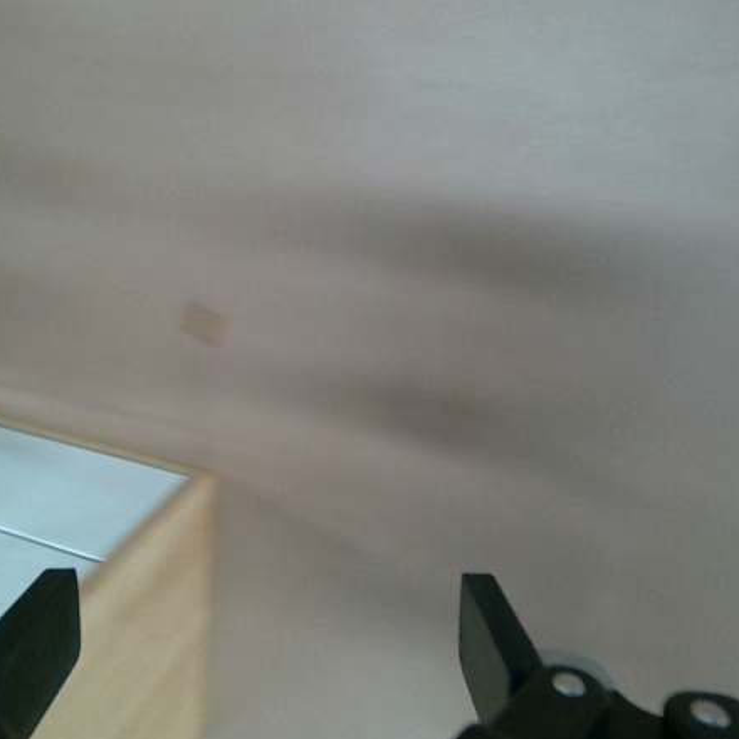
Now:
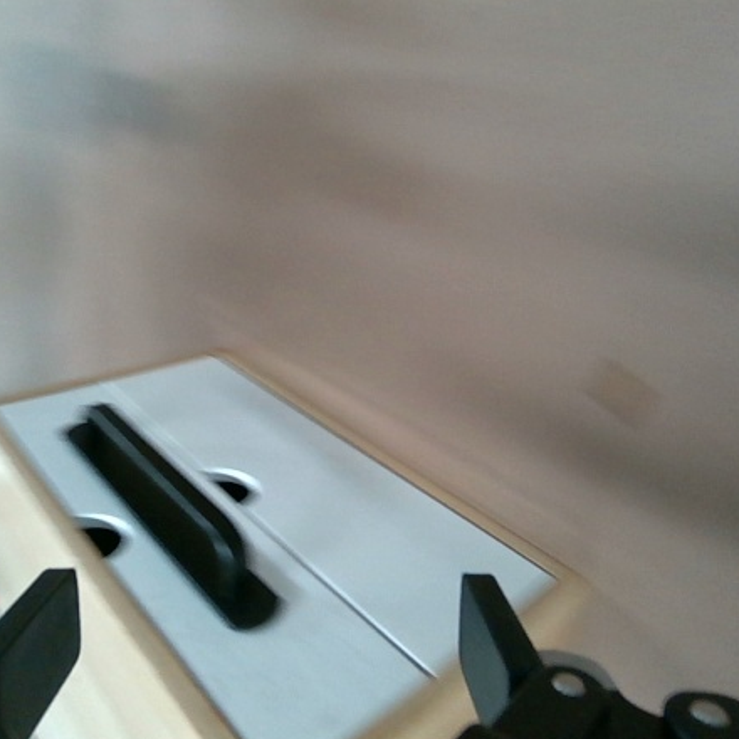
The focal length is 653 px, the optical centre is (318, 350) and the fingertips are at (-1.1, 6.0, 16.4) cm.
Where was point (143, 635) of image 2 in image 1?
out of view
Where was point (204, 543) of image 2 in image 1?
out of view
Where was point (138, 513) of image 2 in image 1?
out of view
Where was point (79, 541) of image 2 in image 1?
out of view
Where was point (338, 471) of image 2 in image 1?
out of view
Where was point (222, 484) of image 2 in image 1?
out of view
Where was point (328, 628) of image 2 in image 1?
[5, 558]
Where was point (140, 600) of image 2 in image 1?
out of view
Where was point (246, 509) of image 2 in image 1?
out of view
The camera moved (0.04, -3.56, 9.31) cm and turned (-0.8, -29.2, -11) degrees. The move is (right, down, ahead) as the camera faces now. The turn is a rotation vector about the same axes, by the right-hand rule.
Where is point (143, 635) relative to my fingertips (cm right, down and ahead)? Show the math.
Same point in image 1: out of view, so can't triangulate
Depth ≈ 27.5 cm
Right of the camera = (x − centre x) × depth ÷ focal length = (143 − 318) × 27.5 ÷ 653 = -7.4 cm
Down from the camera = (y − centre y) × depth ÷ focal length = (635 − 350) × 27.5 ÷ 653 = 12.0 cm
From the fingertips = (right, down, depth) − fingertips = (-7.4, 12.0, 27.5) − (-1.1, 6.0, 16.4) = (-6.3, 6.0, 11.1) cm
Between the fingers? no
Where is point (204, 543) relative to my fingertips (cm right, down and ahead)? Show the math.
Same point in image 1: out of view, so can't triangulate
Depth ≈ 30.5 cm
Right of the camera = (x − centre x) × depth ÷ focal length = (204 − 318) × 30.5 ÷ 653 = -5.3 cm
Down from the camera = (y − centre y) × depth ÷ focal length = (543 − 350) × 30.5 ÷ 653 = 9.0 cm
From the fingertips = (right, down, depth) − fingertips = (-5.3, 9.0, 30.5) − (-1.1, 6.0, 16.4) = (-4.2, 3.0, 14.1) cm
Between the fingers? no
